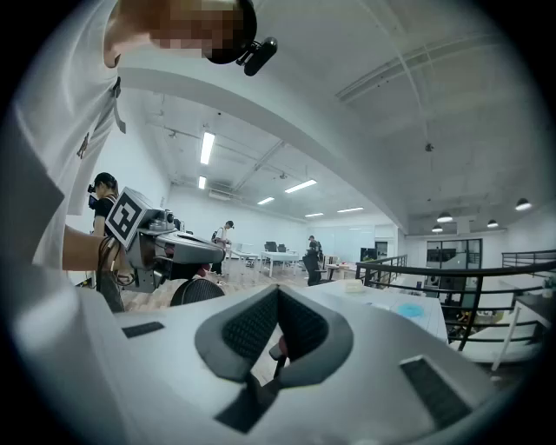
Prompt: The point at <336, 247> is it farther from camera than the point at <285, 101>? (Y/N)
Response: Y.

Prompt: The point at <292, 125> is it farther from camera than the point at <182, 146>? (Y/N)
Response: N.

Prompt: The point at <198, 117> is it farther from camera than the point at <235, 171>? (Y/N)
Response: N.

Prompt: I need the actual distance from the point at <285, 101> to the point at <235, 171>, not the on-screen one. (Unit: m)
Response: Around 3.42m.

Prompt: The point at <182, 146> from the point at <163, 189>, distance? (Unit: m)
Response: Best guess: 1.99m.

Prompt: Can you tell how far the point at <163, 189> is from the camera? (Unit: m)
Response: The depth is 3.62m.

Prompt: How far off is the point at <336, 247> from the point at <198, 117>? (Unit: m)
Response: About 6.43m.

